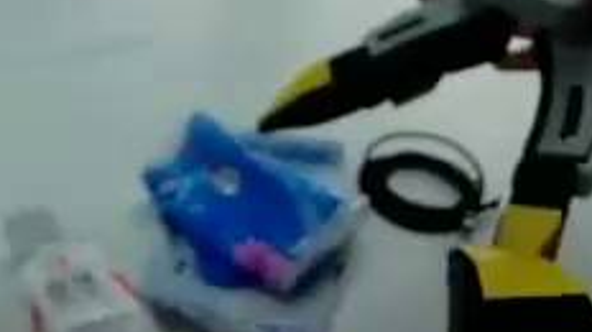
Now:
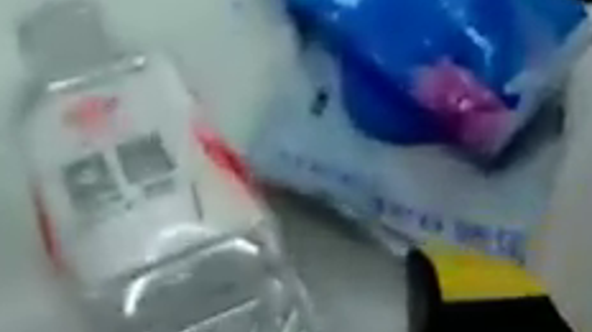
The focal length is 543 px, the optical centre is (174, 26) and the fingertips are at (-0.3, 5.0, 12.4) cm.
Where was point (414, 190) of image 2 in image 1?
[238, 311]
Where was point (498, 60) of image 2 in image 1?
[286, 237]
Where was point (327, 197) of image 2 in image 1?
[180, 312]
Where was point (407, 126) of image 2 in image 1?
[231, 277]
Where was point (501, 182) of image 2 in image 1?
[296, 306]
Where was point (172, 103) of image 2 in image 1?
[95, 259]
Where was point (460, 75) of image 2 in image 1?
[261, 246]
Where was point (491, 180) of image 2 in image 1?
[289, 305]
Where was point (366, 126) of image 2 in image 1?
[208, 279]
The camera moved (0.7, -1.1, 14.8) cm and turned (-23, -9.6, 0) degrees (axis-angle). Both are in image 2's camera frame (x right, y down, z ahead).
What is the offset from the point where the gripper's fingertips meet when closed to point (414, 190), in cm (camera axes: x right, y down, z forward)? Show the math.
In image 1: (238, 311)
Lens distortion: too large to triangulate
Depth by eye: about 15.8 cm
Right of the camera: about 7.8 cm
Down from the camera: about 5.3 cm
From the fingertips = (right, down, depth) - fingertips = (7.8, 5.3, 15.8) - (-0.3, 5.0, 12.4) = (8.1, 0.3, 3.4) cm
Between the fingers? no
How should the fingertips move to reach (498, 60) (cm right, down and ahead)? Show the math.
In image 1: (286, 237)
Lens distortion: too large to triangulate
Depth by eye: about 16.6 cm
Right of the camera: about 11.4 cm
Down from the camera: about 1.2 cm
From the fingertips = (right, down, depth) - fingertips = (11.4, 1.2, 16.6) - (-0.3, 5.0, 12.4) = (11.7, -3.8, 4.2) cm
Between the fingers? no
